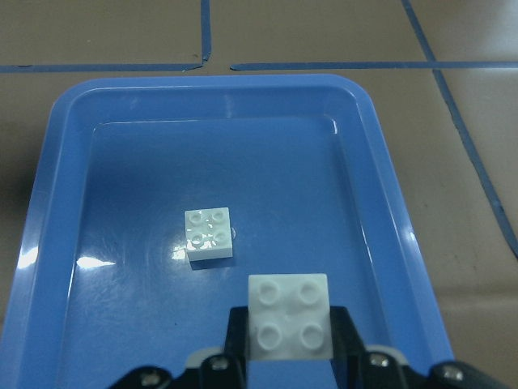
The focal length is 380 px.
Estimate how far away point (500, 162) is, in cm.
34.0
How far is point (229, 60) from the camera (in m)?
0.38
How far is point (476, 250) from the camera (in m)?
0.29
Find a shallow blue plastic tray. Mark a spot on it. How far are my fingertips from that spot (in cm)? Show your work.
Where the fingertips would meet: at (288, 330), depth ≈ 16.0 cm
Shallow blue plastic tray: at (286, 150), depth ≈ 33.1 cm
Forward = object depth - fingertip depth = 33.1 - 16.0 = 17.1 cm
Right of the fingertips ≈ 1.1 cm
Down from the fingertips ≈ -9.6 cm
Total distance = √(forward² + right² + down²) = √(17.1² + 1.1² + (-9.6)²) = 19.6 cm
